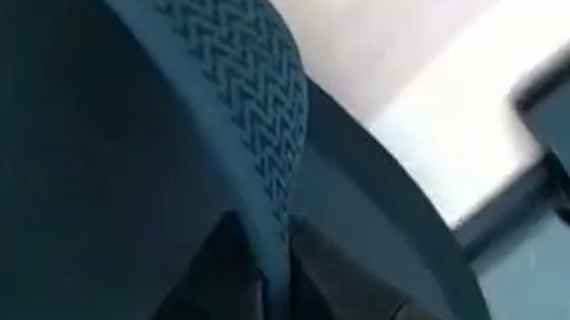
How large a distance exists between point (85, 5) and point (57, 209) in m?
0.049

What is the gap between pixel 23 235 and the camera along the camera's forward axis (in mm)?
147

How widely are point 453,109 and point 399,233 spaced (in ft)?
0.124

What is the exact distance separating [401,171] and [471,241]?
4.4 cm

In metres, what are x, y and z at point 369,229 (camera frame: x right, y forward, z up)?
(0.019, 0.159, -0.016)

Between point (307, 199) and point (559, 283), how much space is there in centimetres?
10.4

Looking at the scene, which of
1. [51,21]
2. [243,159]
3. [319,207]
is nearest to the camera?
[243,159]

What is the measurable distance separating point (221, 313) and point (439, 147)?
0.120m

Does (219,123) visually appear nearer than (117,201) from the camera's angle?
Yes

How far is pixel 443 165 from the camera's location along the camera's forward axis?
0.182m

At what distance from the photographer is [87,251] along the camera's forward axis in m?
0.151

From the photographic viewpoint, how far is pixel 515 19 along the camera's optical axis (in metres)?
0.171

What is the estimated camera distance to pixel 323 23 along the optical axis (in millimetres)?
153

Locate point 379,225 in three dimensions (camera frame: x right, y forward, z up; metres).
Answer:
(0.022, 0.160, -0.015)

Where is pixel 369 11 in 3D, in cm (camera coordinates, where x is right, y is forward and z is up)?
(2.0, 15.6, 3.6)

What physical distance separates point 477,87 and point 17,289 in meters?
0.128

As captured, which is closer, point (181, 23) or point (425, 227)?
point (181, 23)

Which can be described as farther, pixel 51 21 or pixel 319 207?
pixel 319 207

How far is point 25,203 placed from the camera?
5.67 inches

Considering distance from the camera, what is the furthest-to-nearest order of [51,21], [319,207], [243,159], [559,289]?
[559,289], [319,207], [51,21], [243,159]

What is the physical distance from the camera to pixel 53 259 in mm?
151

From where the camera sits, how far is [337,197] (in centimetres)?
15.4

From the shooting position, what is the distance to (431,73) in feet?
0.556
